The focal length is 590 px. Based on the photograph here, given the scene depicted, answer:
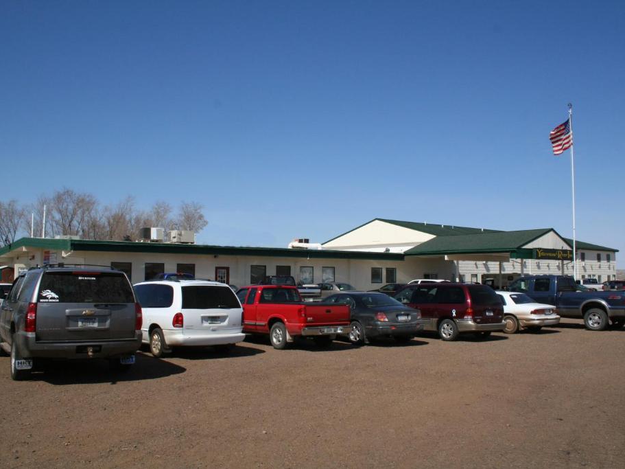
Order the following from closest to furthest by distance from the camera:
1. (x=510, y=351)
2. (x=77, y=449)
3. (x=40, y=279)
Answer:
(x=77, y=449)
(x=40, y=279)
(x=510, y=351)

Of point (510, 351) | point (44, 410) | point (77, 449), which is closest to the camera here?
point (77, 449)

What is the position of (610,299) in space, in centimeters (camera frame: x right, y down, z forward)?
(1040, 225, 2056)

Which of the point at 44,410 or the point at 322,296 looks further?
the point at 322,296

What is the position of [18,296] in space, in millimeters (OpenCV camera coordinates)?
(-5331, 1132, 10572)

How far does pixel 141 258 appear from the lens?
31.3 meters

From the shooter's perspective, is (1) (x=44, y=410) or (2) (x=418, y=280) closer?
(1) (x=44, y=410)

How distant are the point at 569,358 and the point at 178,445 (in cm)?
1040

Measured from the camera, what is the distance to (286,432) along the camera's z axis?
23.0 feet

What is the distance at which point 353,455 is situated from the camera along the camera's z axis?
6.15 meters

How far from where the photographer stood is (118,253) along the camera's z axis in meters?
30.6

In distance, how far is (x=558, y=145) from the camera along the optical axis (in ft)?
127

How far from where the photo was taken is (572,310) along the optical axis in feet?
70.3

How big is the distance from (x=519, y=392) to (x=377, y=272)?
32345 mm

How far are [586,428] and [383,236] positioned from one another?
148ft

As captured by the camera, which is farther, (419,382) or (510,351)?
(510,351)

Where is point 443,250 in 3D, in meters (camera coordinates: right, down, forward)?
(9.13, 1.10, 41.00)

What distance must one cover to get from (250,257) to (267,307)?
20.2 metres

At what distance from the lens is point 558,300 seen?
21.8m

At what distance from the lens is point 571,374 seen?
11347 millimetres

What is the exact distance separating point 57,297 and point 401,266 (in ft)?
116

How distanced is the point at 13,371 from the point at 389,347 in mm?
9178

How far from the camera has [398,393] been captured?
932 centimetres
